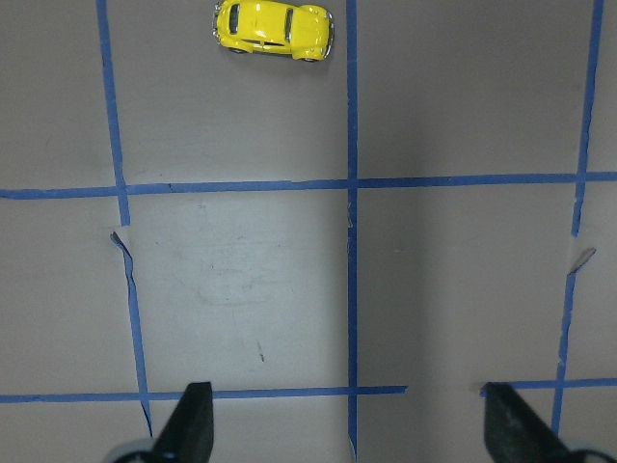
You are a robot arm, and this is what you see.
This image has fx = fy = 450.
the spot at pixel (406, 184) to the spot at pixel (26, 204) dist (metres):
0.397
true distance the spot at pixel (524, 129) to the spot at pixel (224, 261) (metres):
0.342
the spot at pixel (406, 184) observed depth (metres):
0.466
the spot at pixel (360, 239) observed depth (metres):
0.478
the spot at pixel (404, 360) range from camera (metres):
0.508
